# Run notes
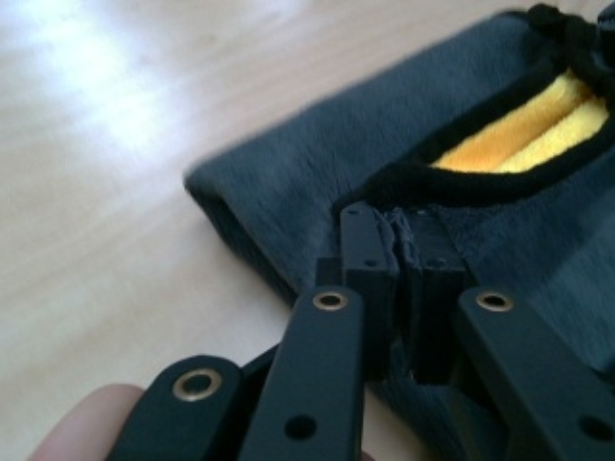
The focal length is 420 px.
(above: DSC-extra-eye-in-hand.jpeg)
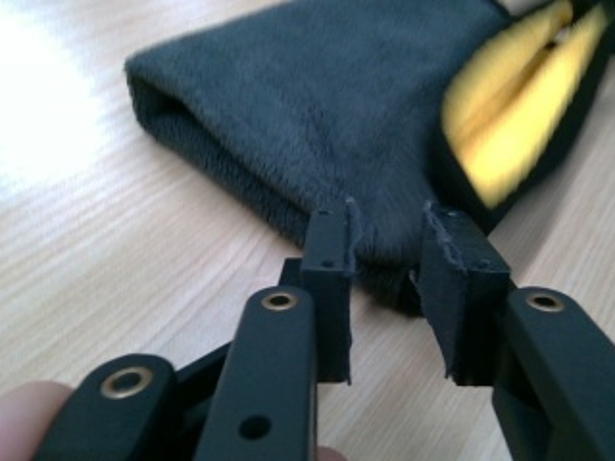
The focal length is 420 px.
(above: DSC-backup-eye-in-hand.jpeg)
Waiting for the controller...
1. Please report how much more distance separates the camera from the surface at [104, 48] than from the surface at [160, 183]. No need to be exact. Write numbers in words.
Forty-nine millimetres
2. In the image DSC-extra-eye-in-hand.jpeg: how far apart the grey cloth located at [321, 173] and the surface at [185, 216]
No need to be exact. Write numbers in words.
Fifty-nine millimetres
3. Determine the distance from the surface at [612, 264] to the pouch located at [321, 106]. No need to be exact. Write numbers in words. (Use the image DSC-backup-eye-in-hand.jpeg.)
One hundred twenty-nine millimetres
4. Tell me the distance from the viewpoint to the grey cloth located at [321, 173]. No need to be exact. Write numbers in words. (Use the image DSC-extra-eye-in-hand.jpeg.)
One hundred forty-six millimetres
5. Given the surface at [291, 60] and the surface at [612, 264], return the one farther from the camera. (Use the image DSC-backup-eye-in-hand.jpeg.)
The surface at [291, 60]
